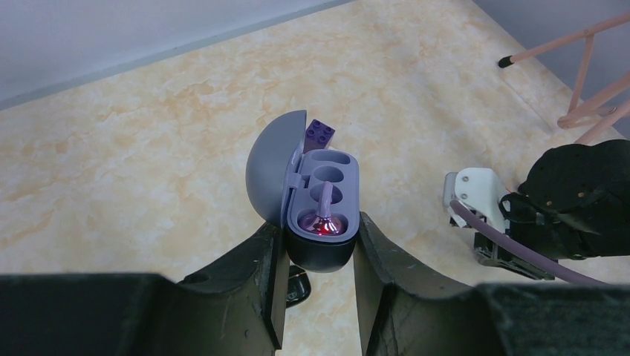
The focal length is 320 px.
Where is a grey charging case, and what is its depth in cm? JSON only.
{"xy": [287, 174], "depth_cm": 12.2}
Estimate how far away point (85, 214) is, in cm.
38.5
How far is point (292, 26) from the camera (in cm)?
59.2
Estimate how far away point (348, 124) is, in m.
0.513
